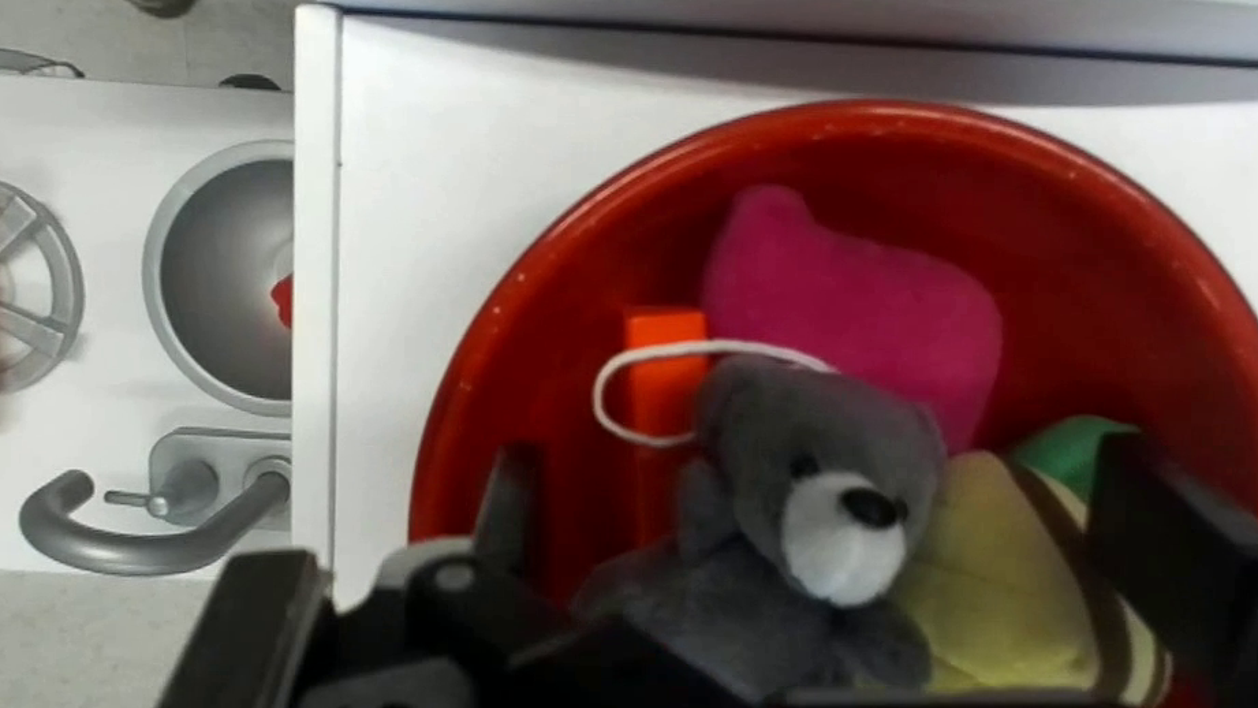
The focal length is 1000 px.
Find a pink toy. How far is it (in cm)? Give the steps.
Pixel: (859, 302)
Edge pixels: (716, 243), (994, 379)
Apparent size = sqrt((994 - 716)**2 + (379 - 243)**2) = 309 px
Actual size ~ 6.1 cm
Distance = focal length * actual size / apparent size = 1000 * 6.1 / 309 = 19.7 cm
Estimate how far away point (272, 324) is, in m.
0.626
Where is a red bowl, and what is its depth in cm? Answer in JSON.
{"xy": [1133, 336], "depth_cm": 19.3}
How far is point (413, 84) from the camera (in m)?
0.216
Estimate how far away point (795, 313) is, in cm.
18.2
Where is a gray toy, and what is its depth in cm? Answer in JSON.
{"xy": [750, 592], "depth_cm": 16.0}
